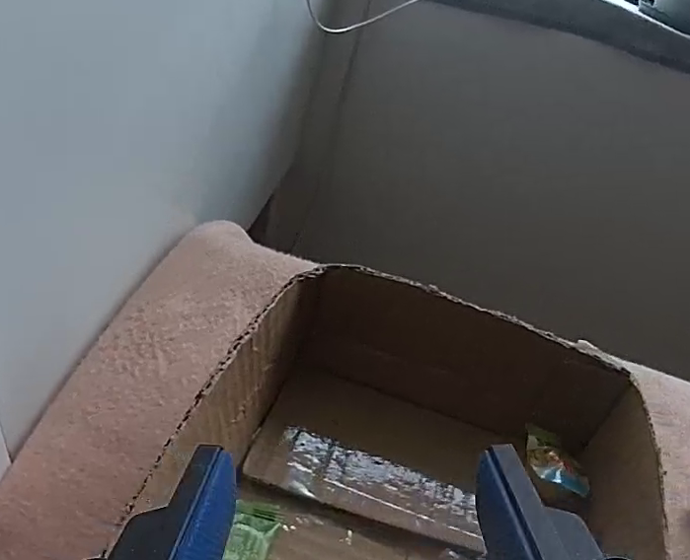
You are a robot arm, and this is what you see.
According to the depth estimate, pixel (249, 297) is 34.2 cm from the camera.
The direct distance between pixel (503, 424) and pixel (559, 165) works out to 53.3 cm.
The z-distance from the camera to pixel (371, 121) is 75.9 cm.
